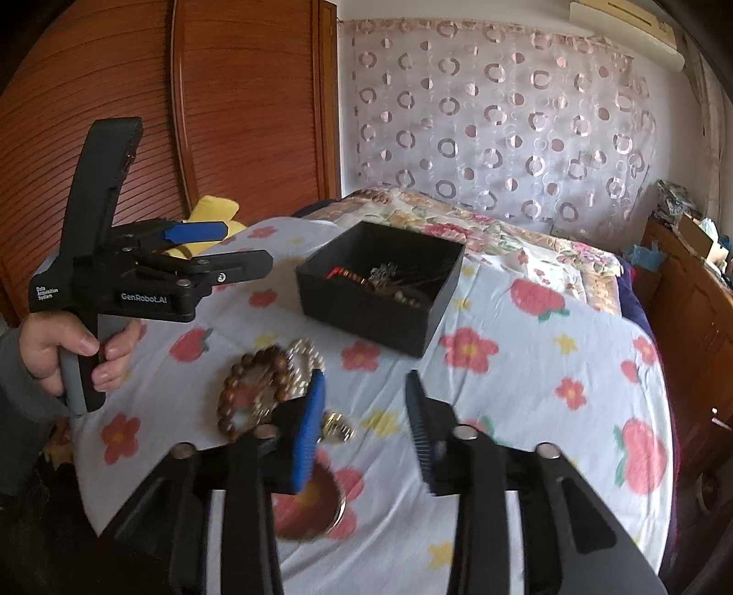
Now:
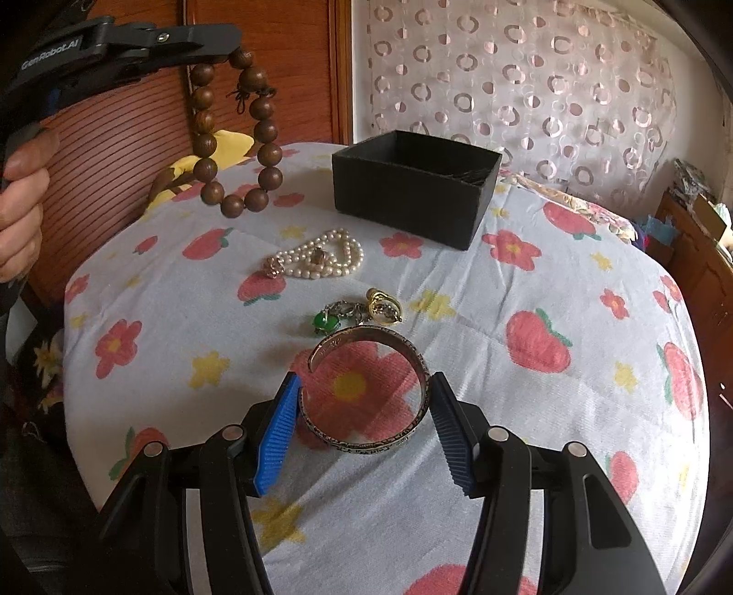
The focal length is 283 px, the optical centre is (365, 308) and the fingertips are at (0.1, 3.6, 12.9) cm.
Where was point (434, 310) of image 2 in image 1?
[381, 428]
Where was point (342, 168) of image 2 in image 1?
[305, 284]
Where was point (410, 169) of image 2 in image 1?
[364, 293]
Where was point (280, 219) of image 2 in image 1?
[254, 323]
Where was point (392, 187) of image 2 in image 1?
[350, 305]
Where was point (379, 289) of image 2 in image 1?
[334, 409]
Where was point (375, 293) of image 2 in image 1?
[329, 416]
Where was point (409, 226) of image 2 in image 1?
[368, 336]
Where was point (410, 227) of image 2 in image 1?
[369, 337]
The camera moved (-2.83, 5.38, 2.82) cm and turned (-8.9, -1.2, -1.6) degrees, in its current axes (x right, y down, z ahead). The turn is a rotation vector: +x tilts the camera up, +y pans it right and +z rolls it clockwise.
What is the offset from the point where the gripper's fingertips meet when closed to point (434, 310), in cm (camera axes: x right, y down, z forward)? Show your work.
Match in image 1: (381, 428)
Lens distortion: too large to triangulate
Depth by eye ~ 16.9 cm
Right of the camera = (x - centre x) * depth / focal length = (434 - 365) * 16.9 / 283 = 4.1 cm
Down from the camera = (y - centre y) * depth / focal length = (310 - 308) * 16.9 / 283 = 0.1 cm
Offset = (right, down, depth) - fingertips = (4.1, 0.1, 16.9) - (0.1, 3.6, 12.9) = (4.0, -3.5, 4.0) cm
Is that point where the fingertips would close? no
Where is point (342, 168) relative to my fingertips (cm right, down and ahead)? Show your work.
Match in image 1: (305, 284)
Lens distortion: too large to triangulate
Depth by eye ~ 21.5 cm
Right of the camera ~ -1.9 cm
Down from the camera ~ -11.8 cm
Offset = (right, down, depth) - fingertips = (-1.9, -11.8, 21.5) - (0.1, 3.6, 12.9) = (-2.0, -15.4, 8.6) cm
Is that point where the fingertips would close? no
